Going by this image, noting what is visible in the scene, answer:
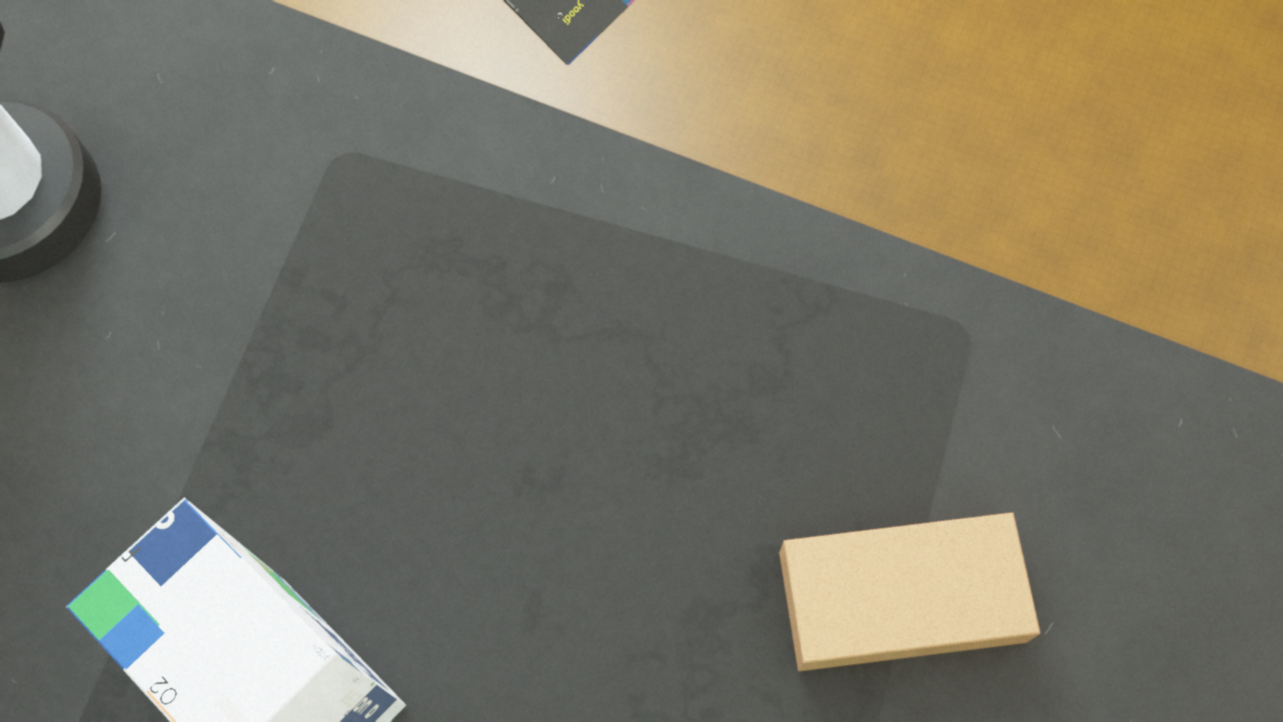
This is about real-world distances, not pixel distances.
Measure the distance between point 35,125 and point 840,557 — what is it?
0.51 m

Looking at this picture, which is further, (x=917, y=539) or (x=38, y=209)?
(x=38, y=209)

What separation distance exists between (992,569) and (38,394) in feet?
1.70

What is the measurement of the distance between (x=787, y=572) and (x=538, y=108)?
1.033ft

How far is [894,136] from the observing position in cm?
157.1

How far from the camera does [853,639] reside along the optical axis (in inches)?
26.69

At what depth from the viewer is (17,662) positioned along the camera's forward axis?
707mm

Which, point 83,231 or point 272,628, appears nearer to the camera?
point 272,628

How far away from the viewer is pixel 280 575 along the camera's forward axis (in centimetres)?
72.2

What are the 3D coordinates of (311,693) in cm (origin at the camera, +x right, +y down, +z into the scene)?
(-13.3, 13.3, 55.5)

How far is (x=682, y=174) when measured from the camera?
31.63 inches

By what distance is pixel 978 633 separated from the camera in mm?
678

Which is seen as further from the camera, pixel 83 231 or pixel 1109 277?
pixel 1109 277

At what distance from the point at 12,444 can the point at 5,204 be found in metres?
0.13

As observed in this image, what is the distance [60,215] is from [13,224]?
2.5 centimetres

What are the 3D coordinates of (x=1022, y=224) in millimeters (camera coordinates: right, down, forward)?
(421, -150, 1529)

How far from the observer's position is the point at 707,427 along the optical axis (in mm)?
748

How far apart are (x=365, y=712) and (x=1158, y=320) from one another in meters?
1.11

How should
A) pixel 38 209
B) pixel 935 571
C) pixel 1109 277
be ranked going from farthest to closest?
1. pixel 1109 277
2. pixel 38 209
3. pixel 935 571

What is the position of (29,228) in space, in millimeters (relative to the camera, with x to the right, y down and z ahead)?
(-335, -72, 757)

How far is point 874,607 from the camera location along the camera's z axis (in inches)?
26.90

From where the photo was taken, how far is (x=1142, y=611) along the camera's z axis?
0.71 metres

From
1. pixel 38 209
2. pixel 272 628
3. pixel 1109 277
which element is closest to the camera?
pixel 272 628
